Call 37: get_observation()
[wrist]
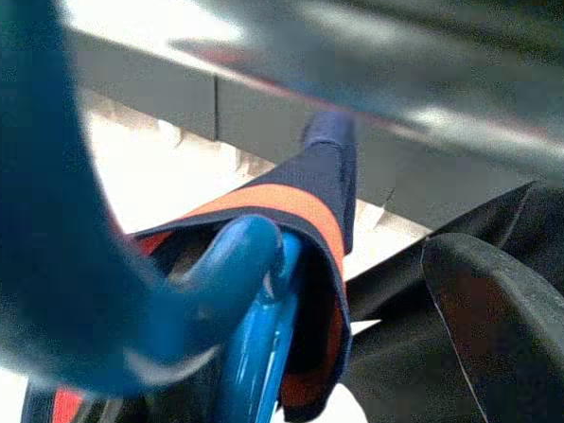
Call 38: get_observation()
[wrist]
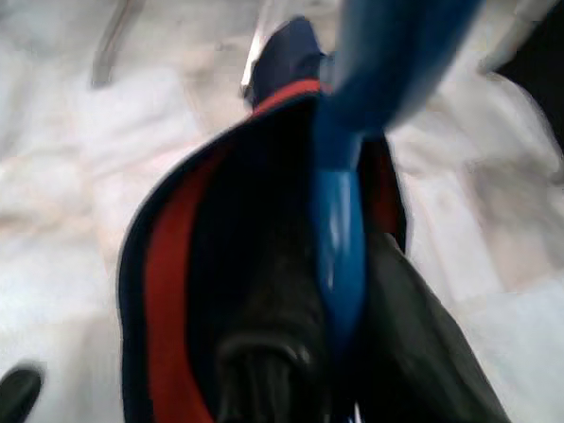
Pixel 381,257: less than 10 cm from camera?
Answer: yes
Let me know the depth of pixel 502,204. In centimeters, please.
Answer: 93.6 cm
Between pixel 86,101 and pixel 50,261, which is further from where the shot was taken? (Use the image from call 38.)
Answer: pixel 86,101
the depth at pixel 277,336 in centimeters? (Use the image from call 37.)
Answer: 7.8 cm
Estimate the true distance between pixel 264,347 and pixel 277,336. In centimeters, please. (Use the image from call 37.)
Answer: 0.5 cm
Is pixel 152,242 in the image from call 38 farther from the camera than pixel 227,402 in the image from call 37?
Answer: yes
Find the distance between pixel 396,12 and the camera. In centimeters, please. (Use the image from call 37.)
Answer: 8.0 cm
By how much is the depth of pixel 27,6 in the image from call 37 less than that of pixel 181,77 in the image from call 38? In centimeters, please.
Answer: 100.5 cm
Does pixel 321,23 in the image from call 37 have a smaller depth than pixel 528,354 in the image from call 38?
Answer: yes
